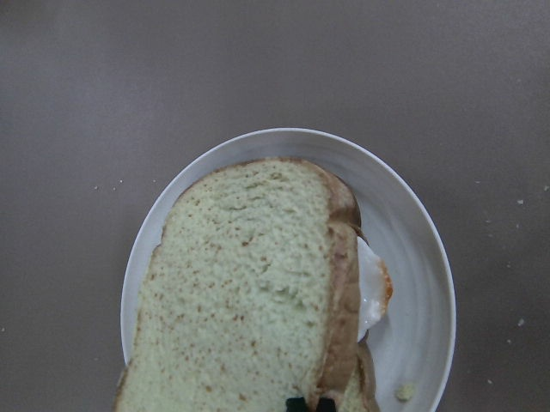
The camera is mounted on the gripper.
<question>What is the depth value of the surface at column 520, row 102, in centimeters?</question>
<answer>Approximately 21.1 centimeters.</answer>
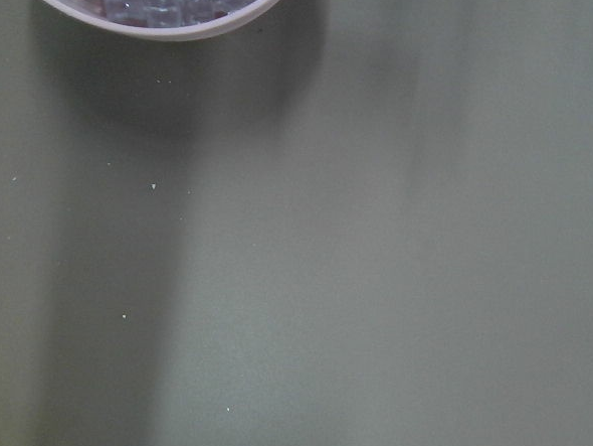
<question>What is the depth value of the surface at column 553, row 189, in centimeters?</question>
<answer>Approximately 34.4 centimeters.</answer>
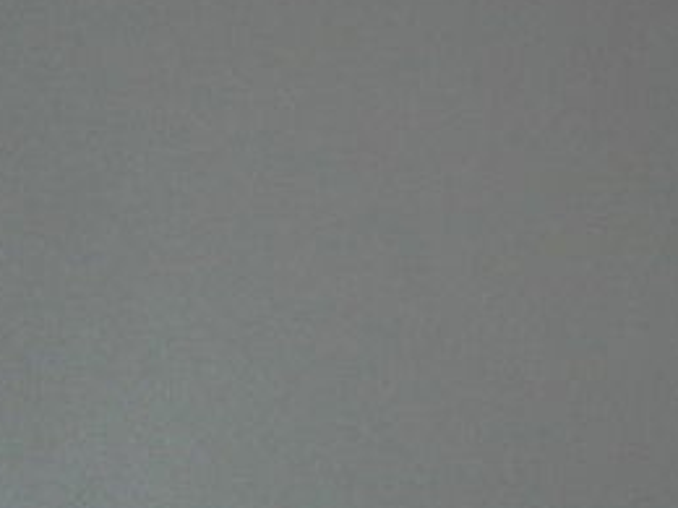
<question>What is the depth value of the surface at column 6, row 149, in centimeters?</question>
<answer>Approximately 36.0 centimeters.</answer>
